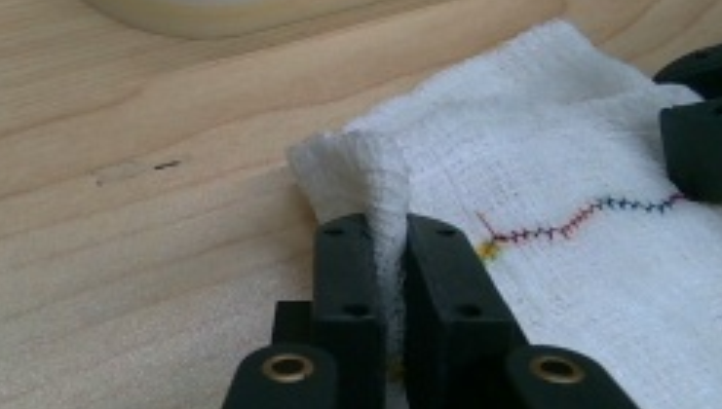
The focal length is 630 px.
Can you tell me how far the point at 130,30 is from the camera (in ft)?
0.468

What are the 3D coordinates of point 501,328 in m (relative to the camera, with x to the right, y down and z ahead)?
(0.016, 0.014, 0.073)

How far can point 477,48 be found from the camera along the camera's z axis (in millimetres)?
169

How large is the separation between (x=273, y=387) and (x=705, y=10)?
0.665 ft

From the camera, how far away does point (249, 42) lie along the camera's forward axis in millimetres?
149

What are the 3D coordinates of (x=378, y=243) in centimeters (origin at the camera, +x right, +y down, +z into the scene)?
(0.3, 0.6, 9.6)

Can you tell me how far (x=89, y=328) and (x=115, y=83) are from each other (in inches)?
2.25

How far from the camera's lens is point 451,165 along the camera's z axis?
126mm

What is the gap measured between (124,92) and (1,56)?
27 mm

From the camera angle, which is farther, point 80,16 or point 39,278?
point 80,16

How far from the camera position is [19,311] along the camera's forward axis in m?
0.099

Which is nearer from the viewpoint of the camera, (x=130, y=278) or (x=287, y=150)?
(x=130, y=278)

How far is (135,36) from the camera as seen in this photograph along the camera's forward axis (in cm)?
14.2

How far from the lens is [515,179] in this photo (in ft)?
0.426

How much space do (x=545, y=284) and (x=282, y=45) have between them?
82 mm

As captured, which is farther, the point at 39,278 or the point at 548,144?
the point at 548,144

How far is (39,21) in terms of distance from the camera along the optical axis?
13.8 cm

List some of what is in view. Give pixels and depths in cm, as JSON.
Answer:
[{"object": "cloth", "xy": [638, 278], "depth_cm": 12.4}]
